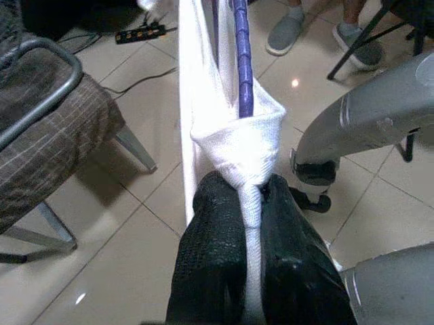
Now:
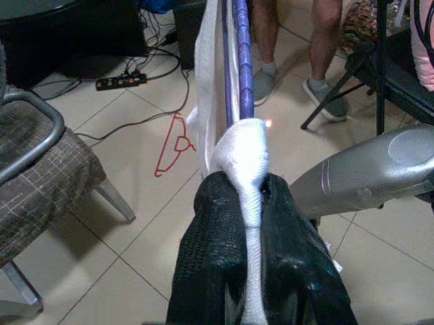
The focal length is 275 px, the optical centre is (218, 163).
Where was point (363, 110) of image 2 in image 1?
[400, 56]
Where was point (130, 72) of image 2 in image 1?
[149, 24]
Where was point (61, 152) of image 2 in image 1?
[81, 96]
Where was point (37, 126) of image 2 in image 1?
[57, 72]
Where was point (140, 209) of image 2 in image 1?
[161, 160]
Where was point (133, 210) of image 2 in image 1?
[155, 161]
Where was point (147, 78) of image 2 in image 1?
[166, 29]
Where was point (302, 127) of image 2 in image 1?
[328, 77]
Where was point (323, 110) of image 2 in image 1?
[352, 57]
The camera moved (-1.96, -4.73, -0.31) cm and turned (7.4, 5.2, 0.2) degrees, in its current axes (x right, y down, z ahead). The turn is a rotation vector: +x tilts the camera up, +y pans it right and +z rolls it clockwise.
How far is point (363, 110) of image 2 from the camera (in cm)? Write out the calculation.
Match in image 1: (400, 56)
Lens distortion: small
Without the rotation = (400, 56) rotated by (-7.4, -5.2, -0.2) degrees = (360, 99)
Shift in y = 99 − 110 = -11 px
Pixels from centre = 99 − 163 = -64 px
Depth = (focal length × move down − pixels from centre × move ahead) ÷ shift = (275 × (-4.73) − (-64) × (-0.31)) ÷ (-11) = (-1300.75 − 19.84) ÷ (-11) = -1320.59 ÷ (-11) = 120.1 cm
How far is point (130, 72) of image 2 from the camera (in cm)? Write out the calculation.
Match in image 1: (149, 24)
Lens distortion: small
Without the rotation = (149, 24) rotated by (-7.4, -5.2, -0.2) degrees = (126, 63)
Shift in y = 63 − 72 = -9 px, too small to triangulate
Depth ≈ 134.3 cm
